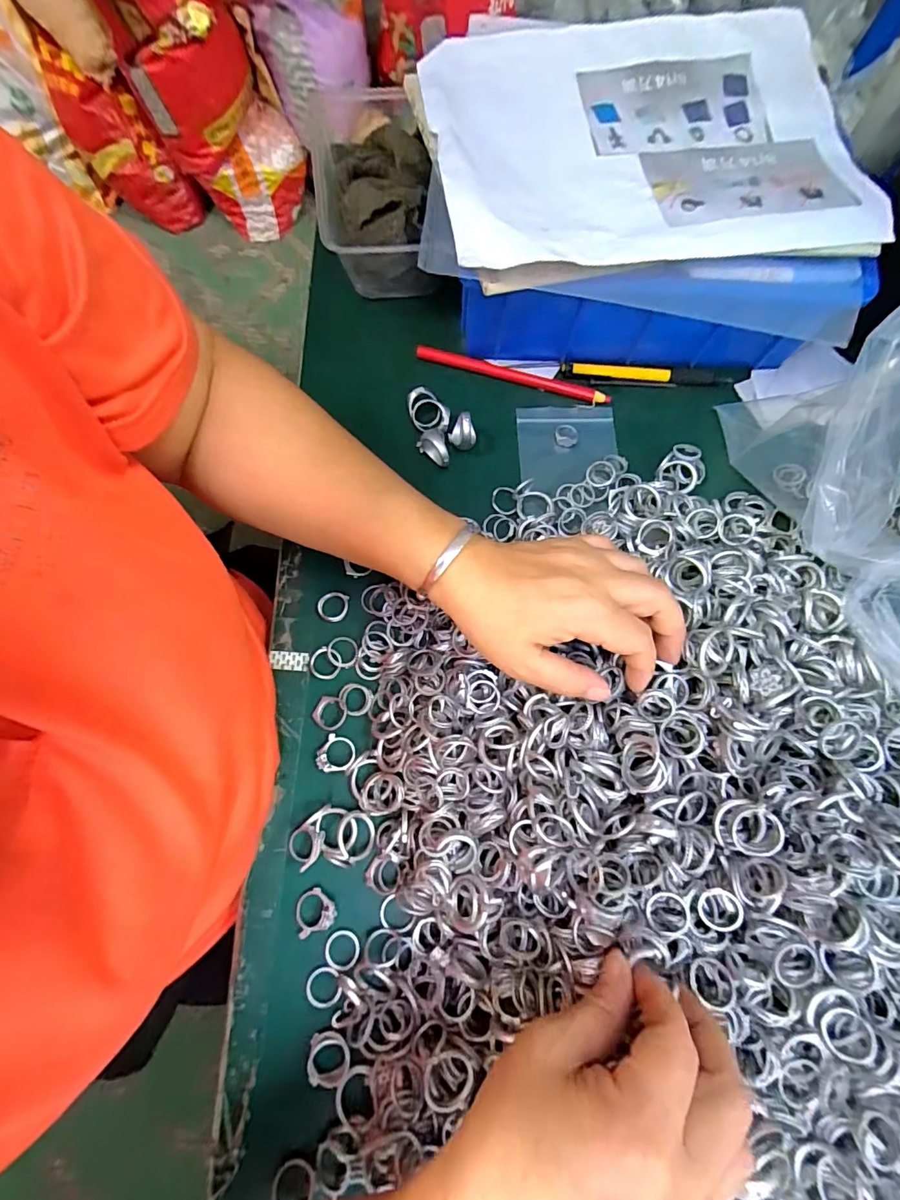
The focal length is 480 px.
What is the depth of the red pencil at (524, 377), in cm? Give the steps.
Opposite edges: (415, 349), (610, 401)
Physical span across the line of sight ~ 16.7 cm
Span in pixels = sqrt((610 - 415)**2 + (401 - 349)**2) = 202 px
Depth = focal length * physical span / span in pixels = 480 * 16.7 / 202 = 39.7 cm
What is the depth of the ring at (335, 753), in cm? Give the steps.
Opposite edges: (316, 753), (356, 753)
Physical span across the line of sight ~ 2.6 cm
Span in pixels = 356 - 316 = 40 px
Depth = focal length * physical span / span in pixels = 480 * 2.6 / 40 = 31.2 cm
